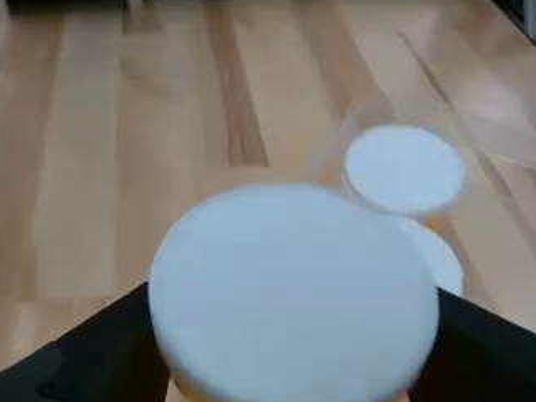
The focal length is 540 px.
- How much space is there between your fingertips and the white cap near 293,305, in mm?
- About 30 mm straight-line.
